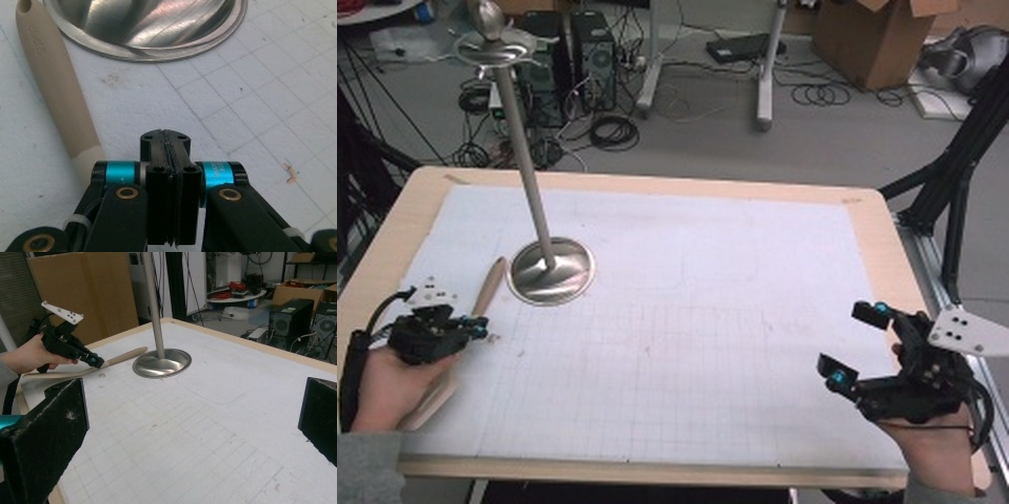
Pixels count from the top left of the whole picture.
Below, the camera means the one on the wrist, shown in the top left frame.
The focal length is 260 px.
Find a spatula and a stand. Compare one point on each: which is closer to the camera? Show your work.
Spatula: pixel (55, 92), depth ≈ 13.3 cm
Stand: pixel (148, 28), depth ≈ 16.5 cm
Compare the depths: 13.3 < 16.5
Answer: spatula
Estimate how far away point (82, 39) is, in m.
0.162
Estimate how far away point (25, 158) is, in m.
0.130
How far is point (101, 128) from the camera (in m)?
0.138
